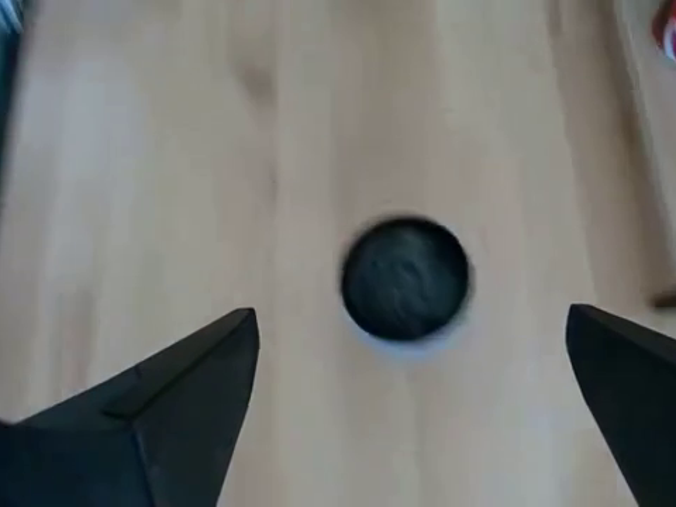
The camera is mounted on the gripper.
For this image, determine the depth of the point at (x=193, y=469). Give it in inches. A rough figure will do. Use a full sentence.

In camera coordinates, the point at (x=193, y=469) has a depth of 3 in.

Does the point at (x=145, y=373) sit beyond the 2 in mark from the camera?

Yes.

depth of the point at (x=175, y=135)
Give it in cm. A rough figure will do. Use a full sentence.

The depth of the point at (x=175, y=135) is 39 cm.

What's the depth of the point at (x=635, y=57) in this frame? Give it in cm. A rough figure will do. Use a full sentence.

The distance between the lens and the point at (x=635, y=57) is 32 cm.

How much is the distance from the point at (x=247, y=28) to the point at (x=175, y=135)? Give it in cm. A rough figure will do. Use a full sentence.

Going straight from the point at (x=247, y=28) to the point at (x=175, y=135) covers 12 cm.

